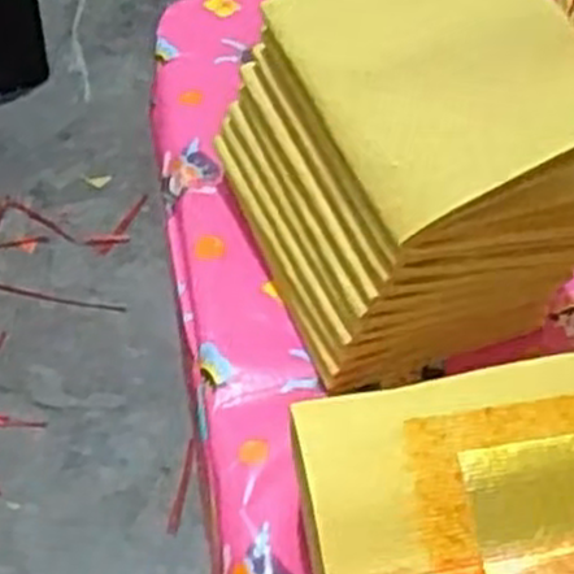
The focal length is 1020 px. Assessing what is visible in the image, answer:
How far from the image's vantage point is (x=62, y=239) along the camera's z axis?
1.554 m

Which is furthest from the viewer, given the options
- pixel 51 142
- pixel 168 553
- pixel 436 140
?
pixel 51 142

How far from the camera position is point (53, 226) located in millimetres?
1571

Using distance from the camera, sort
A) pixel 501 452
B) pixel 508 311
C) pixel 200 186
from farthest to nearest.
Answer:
pixel 200 186 > pixel 508 311 > pixel 501 452

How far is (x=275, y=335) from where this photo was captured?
0.501 metres

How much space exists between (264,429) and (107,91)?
1.345 meters

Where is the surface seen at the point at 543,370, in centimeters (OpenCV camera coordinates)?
(9.9, 3.2, 38.7)

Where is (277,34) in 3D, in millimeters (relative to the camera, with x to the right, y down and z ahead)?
(-4, -117, 471)

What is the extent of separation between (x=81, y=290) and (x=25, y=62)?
0.525 meters

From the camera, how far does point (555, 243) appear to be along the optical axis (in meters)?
0.441

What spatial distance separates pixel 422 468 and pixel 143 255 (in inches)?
45.09

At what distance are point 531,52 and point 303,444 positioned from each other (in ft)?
0.642

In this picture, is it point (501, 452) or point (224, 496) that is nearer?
point (501, 452)

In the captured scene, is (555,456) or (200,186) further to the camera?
(200,186)

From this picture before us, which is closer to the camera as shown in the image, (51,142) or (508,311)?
(508,311)

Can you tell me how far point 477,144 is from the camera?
40.8 cm

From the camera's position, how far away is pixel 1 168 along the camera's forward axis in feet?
5.398

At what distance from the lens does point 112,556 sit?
1251 millimetres

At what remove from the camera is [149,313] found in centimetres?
142.4

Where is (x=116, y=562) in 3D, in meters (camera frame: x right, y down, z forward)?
(-0.203, 0.330, 1.247)

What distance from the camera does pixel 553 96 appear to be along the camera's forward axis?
1.343 feet

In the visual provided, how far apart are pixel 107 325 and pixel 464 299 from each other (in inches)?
40.87
